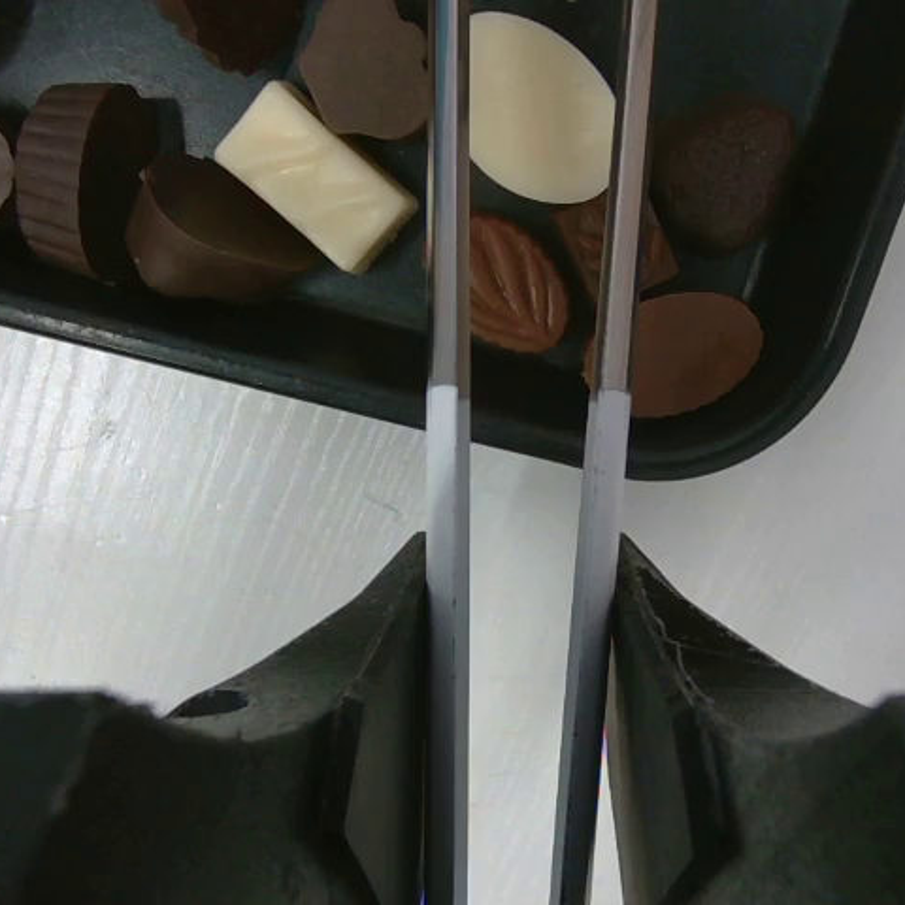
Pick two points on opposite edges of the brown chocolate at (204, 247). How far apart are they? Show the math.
Real span: about 2.6 cm
Opposite edges: (165, 293), (253, 192)
Apparent span = sqrt((253 - 165)^2 + (293 - 192)^2) = 134 px
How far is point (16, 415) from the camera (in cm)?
17.8
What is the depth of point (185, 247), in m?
0.143
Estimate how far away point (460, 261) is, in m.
0.114
